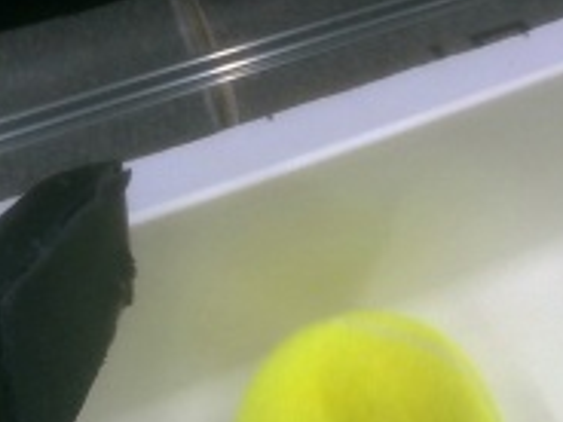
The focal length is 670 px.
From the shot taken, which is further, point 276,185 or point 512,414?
point 512,414

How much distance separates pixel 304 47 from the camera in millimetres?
1221

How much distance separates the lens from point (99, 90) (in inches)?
47.06

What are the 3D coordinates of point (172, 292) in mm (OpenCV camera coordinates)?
(-26, 19, 164)

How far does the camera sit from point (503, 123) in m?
0.159

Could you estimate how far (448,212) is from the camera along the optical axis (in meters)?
0.180

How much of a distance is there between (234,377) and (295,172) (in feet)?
0.286

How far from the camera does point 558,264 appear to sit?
22.4 cm

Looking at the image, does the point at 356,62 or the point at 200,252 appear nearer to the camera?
the point at 200,252

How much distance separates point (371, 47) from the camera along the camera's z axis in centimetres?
123.5

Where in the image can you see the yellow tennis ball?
(371, 417)

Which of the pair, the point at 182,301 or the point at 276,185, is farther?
the point at 182,301

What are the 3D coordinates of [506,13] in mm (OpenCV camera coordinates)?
(449, -393, 1272)

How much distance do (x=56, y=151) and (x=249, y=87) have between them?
34.9 centimetres

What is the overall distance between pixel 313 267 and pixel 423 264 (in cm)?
4.0

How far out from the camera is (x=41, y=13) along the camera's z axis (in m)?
1.092

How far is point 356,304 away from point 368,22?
1.122 m

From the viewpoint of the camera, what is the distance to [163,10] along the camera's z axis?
52.22 inches
